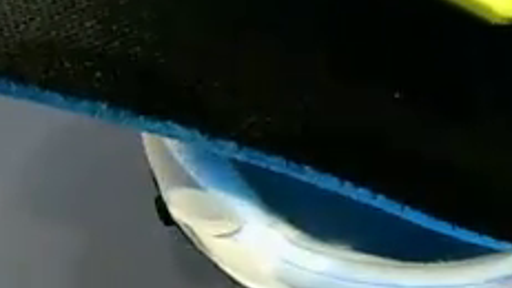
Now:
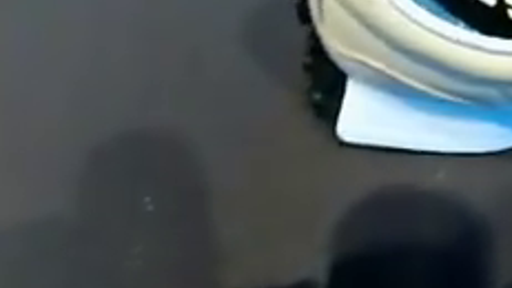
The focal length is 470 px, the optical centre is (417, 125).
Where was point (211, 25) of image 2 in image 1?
[137, 172]
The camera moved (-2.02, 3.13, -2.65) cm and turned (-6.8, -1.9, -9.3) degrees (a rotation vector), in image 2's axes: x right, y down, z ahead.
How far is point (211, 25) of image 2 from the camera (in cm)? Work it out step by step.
In image 1: (137, 172)
Lens distortion: too large to triangulate
Depth by eye ≈ 23.5 cm
